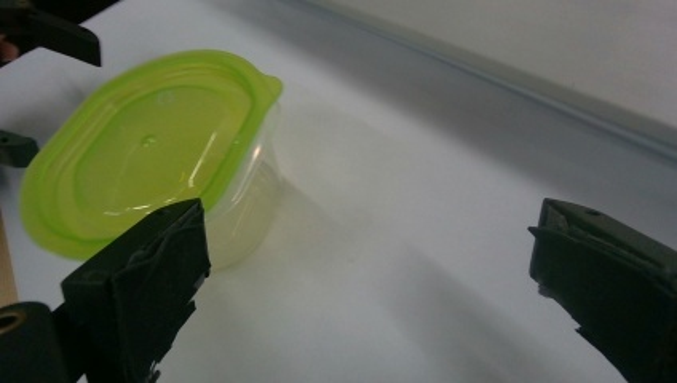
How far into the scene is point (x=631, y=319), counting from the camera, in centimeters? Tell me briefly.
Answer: Looks like 6.4 cm.
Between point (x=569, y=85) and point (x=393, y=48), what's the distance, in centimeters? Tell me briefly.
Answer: About 10.7 cm, straight-line.
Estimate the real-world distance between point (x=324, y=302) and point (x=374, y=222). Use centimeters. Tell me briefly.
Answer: It's about 4.3 cm.
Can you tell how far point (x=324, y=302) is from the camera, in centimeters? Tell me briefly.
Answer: The depth is 15.2 cm.
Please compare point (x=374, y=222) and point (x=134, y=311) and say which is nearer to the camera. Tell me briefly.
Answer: Point (x=134, y=311), I think.
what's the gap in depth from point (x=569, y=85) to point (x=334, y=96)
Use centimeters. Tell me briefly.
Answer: 5.5 cm behind.
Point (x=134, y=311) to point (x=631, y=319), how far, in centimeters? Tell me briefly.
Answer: That's roughly 9.1 cm.
